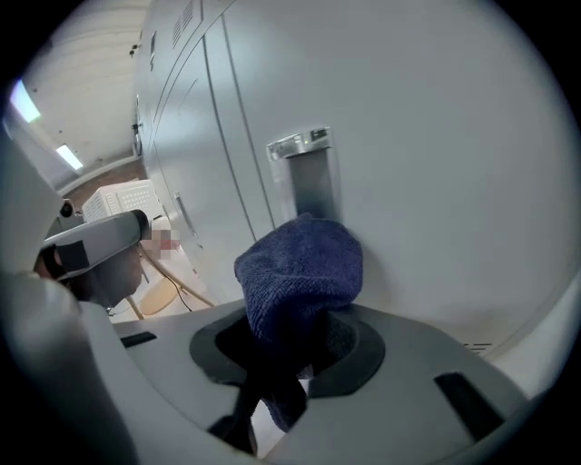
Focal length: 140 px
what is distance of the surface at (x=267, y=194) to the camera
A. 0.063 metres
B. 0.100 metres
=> B
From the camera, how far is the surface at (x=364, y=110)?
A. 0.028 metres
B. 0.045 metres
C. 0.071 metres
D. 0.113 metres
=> B
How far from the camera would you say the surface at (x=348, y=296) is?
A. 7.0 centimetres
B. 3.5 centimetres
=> A
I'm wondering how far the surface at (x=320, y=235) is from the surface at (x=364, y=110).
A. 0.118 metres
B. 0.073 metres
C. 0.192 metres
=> B
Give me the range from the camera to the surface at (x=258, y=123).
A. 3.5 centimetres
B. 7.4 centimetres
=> B
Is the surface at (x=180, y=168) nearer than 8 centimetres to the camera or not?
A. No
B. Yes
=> A
